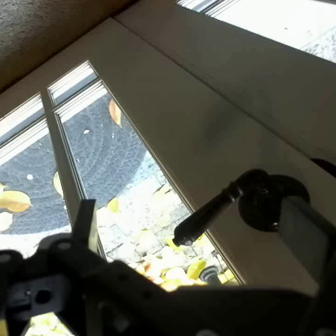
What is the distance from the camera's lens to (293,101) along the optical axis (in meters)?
0.468

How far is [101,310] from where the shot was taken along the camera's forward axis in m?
0.094

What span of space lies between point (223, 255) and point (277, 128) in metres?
0.182

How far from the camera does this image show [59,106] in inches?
30.99

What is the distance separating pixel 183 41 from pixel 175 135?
0.951 feet

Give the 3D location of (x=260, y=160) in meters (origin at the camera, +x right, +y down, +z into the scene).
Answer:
(0.109, -0.009, 0.423)

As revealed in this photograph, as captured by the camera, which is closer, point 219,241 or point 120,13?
point 219,241

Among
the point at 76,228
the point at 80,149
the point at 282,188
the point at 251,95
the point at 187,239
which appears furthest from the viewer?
the point at 80,149

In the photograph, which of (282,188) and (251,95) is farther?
(251,95)

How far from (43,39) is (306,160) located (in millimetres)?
846

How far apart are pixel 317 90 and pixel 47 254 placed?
17.27 inches

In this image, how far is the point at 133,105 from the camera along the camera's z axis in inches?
24.96

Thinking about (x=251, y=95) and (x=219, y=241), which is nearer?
(x=219, y=241)

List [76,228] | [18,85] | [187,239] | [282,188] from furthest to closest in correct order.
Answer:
[18,85] > [282,188] > [187,239] > [76,228]

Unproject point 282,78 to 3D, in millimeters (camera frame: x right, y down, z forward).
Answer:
(160, -126, 508)

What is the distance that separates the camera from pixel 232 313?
9.0 centimetres

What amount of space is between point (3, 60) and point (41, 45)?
117 mm

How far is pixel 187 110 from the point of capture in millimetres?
552

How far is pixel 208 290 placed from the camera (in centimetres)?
9.9

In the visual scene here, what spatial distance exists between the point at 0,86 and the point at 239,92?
0.785 meters

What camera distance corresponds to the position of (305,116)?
44.2 cm

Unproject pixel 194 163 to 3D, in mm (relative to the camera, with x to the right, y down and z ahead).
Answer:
(35, -6, 467)

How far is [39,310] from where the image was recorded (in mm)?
110
